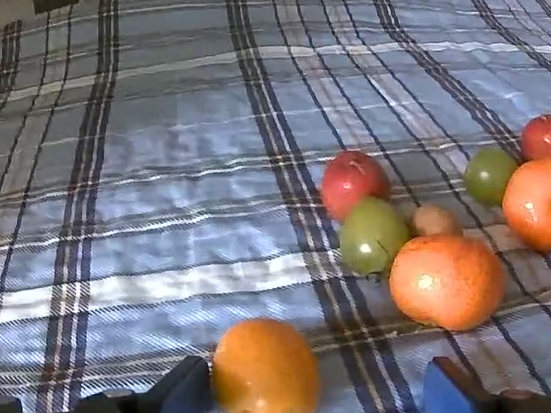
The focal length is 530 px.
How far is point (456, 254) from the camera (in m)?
0.170
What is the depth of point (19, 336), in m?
0.181
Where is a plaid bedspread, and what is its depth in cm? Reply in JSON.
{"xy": [79, 190], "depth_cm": 25.0}
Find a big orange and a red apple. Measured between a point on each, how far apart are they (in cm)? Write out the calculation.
Big orange: pixel (546, 204), depth ≈ 20.3 cm
Red apple: pixel (352, 175), depth ≈ 21.8 cm
Gap across the image ≈ 8.0 cm
Depth gap = 21.8 - 20.3 = 1.5 cm
Total distance = √(gap across the image² + depth gap²) = √(8.0² + 1.5²) = 8.1 cm
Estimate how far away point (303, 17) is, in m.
0.407
